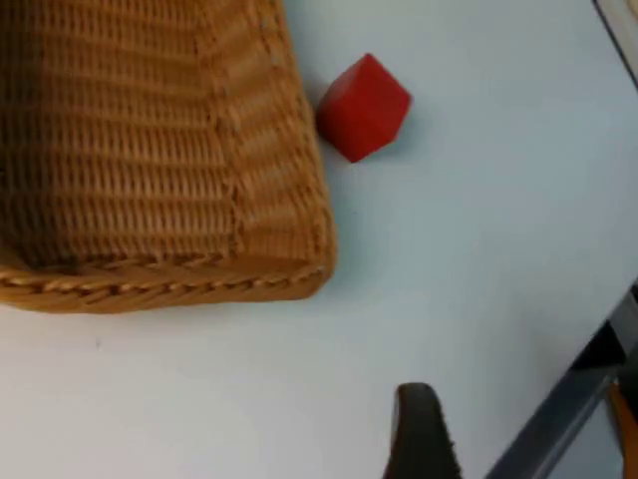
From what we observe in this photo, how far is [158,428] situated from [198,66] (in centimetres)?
23.1

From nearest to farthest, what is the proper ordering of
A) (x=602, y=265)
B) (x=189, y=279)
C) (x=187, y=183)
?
1. (x=189, y=279)
2. (x=187, y=183)
3. (x=602, y=265)

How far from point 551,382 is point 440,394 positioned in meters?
0.137

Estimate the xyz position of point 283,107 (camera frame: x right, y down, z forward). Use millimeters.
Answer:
(-24, -87, 374)

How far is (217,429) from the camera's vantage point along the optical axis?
34.6cm

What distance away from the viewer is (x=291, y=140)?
36.9 centimetres

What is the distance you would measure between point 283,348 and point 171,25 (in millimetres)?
223

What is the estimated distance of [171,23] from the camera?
0.404 meters

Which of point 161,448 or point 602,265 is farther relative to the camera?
point 602,265

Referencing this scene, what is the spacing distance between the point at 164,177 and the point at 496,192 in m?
0.324

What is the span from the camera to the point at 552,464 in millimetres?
505

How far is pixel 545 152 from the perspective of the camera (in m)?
0.637

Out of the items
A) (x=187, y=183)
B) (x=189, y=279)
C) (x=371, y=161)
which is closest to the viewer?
(x=189, y=279)

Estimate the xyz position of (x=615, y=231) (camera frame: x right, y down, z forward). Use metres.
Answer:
(0.317, -0.021, 0.668)

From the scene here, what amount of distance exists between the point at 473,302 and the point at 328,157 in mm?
170

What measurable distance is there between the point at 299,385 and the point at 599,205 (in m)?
0.443

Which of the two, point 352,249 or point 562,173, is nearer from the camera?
point 352,249

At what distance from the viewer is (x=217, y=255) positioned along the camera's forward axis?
0.374 metres

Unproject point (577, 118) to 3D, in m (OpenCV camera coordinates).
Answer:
(0.288, -0.150, 0.698)

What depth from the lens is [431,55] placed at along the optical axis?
575 mm

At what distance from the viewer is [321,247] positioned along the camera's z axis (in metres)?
0.353

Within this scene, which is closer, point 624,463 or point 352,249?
point 352,249

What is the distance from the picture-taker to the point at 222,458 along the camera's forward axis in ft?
1.123
